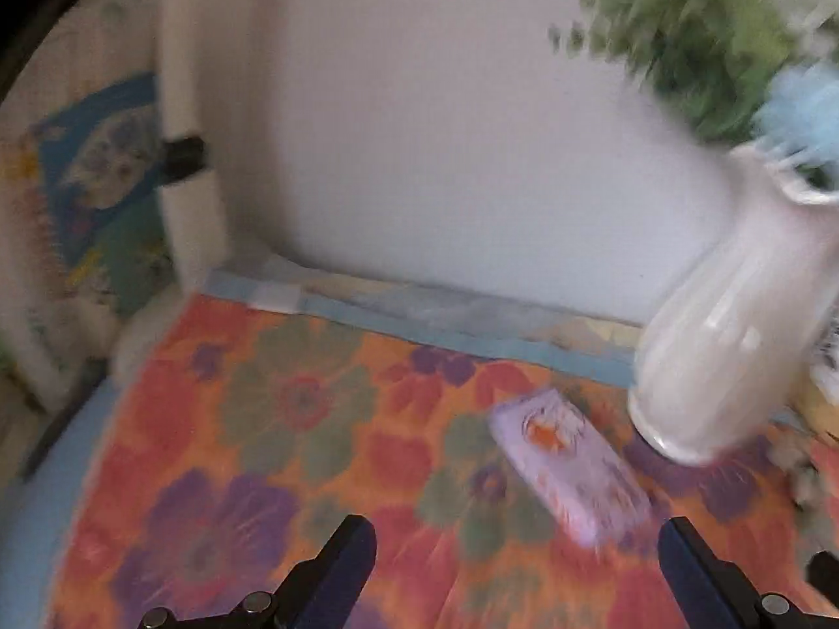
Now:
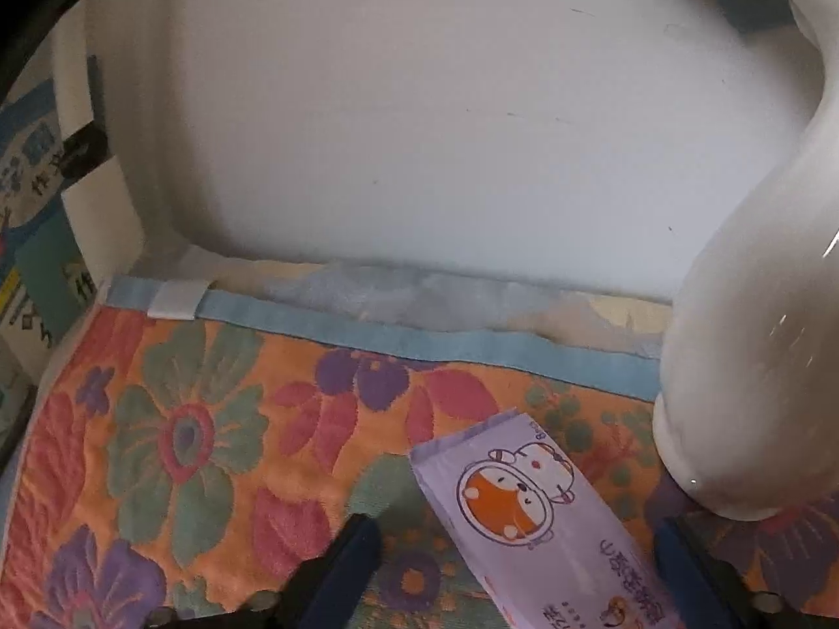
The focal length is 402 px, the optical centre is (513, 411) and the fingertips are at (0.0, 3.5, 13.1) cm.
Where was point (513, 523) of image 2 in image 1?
[554, 444]
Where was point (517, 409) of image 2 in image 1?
[549, 386]
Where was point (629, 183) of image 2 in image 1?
[616, 242]
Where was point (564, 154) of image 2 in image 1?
[574, 220]
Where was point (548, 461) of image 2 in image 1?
[570, 415]
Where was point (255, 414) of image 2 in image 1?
[365, 385]
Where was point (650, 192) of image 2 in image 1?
[629, 249]
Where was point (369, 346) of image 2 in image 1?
[443, 345]
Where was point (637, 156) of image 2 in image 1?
[622, 224]
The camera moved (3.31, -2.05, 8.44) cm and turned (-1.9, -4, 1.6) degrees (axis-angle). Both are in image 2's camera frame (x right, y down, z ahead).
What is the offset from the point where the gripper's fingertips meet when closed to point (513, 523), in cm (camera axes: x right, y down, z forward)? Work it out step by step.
In image 1: (554, 444)
Lens distortion: small
Corrected for the turn = (554, 444) rotated by (1.9, 4, -1.6) degrees = (583, 429)
Parallax in y = 429 - 523 = -94 px
Pixels from centre = 429 - 411 = 18 px
Depth = (focal length * move down - pixels from centre * move ahead) / parallax = (402 * (-2.05) - 18 * 8.44) / (-94) = (-824.1 - 151.92) / (-94) = -976.02 / (-94) = 10.4 cm
Right of the camera = (x - centre x) * depth / focal length = (513 - 513) * 10.4 / 402 = 0.0 cm
Down from the camera = (y - centre y) * depth / focal length = (523 - 411) * 10.4 / 402 = 2.9 cm
Offset = (right, down, depth) - fingertips = (0.0, 2.9, 10.4) - (0.0, 3.5, 13.1) = (0.0, -0.6, -2.7) cm
Would the fingertips close on that exact spot? maybe
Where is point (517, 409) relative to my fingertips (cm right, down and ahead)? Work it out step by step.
In image 1: (549, 386)
Lens distortion: small
Corrected for the turn = (549, 386) rotated by (1.9, 4, -1.6) degrees = (577, 371)
Parallax in x = 577 - 517 = 60 px
Pixels from centre = 577 - 513 = 64 px
Depth = (focal length * move right - pixels from centre * move ahead) / parallax = (402 * 3.31 - 64 * 8.44) / 60 = (1330.62 - 540.16) / 60 = 790.46 / 60 = 13.2 cm
Right of the camera = (x - centre x) * depth / focal length = (517 - 513) * 13.2 / 402 = 0.1 cm
Down from the camera = (y - centre y) * depth / focal length = (409 - 411) * 13.2 / 402 = -0.1 cm
Offset = (right, down, depth) - fingertips = (0.1, -0.1, 13.2) - (0.0, 3.5, 13.1) = (0.1, -3.6, 0.1) cm
Would the fingertips close on that exact spot? no
